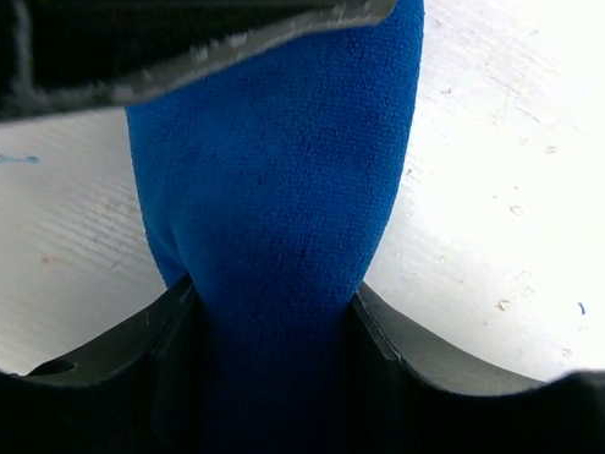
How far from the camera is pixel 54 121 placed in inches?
6.37

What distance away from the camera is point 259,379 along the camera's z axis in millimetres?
116

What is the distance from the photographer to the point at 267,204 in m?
0.11

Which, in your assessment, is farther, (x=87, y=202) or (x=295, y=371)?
(x=87, y=202)

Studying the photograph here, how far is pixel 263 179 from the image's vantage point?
0.364ft

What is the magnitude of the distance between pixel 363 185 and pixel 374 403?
0.05 metres

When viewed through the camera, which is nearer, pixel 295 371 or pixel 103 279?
pixel 295 371

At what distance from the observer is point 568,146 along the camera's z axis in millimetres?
179

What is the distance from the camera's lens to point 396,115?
11.6 centimetres

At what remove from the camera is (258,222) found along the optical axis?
0.366 feet

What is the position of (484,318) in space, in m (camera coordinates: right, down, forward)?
(0.068, 0.034, 0.184)

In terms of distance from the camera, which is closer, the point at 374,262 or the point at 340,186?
the point at 340,186

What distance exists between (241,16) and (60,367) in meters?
0.06

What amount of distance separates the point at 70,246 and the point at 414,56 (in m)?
0.13

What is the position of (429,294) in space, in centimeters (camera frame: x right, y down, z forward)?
(4.7, 2.5, 18.1)

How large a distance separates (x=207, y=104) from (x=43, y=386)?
0.273 ft

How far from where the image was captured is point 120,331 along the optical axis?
92 mm

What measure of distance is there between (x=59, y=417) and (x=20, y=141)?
14.4 cm

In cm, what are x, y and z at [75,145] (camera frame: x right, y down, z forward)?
(-7.9, -2.9, 16.3)

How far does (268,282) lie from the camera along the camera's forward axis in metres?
0.11

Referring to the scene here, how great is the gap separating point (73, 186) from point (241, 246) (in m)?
0.09
